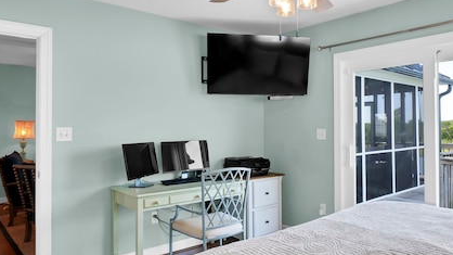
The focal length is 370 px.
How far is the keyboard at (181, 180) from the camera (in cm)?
353.7
